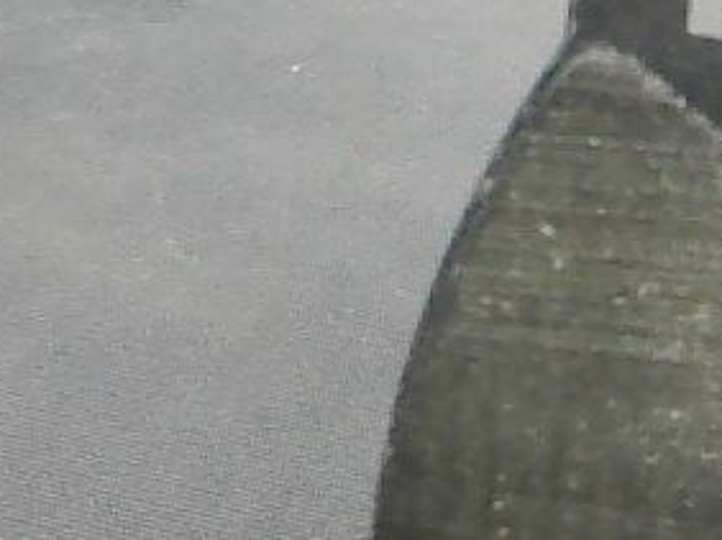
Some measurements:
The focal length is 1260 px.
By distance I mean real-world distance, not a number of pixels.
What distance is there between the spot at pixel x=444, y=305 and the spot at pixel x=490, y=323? Roughly 0.004 m.
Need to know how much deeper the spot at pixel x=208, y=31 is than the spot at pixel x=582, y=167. Roughly 0.610 m.
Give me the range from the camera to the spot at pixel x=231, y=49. Roughly 0.703 m.
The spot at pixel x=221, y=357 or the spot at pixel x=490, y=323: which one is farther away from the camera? The spot at pixel x=221, y=357.
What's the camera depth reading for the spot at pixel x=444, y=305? Roughly 0.114 m.
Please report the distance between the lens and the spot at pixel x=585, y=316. Roughly 0.112 m.
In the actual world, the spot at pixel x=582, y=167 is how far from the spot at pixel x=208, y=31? Roughly 0.629 m.
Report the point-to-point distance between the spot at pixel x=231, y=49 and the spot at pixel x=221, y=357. Roughly 0.242 m.
